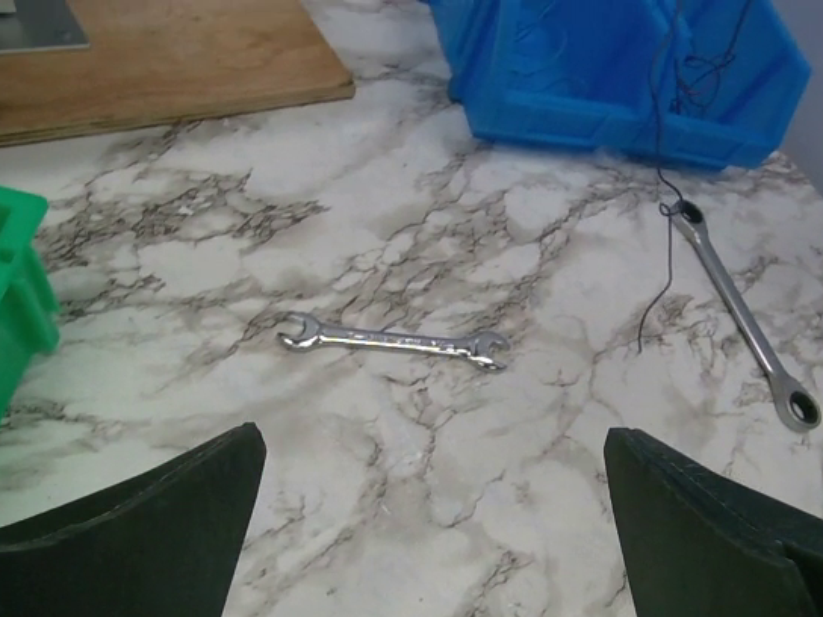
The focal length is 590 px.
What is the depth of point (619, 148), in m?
0.565
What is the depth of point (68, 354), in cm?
30.7
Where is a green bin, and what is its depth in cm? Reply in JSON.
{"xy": [15, 306], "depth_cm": 25.9}
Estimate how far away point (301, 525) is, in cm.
30.9
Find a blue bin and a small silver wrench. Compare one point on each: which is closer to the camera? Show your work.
Blue bin: pixel (546, 71), depth ≈ 57.3 cm
Small silver wrench: pixel (318, 333), depth ≈ 36.1 cm
Compare the depths: 36.1 < 57.3
Closer to the camera: small silver wrench
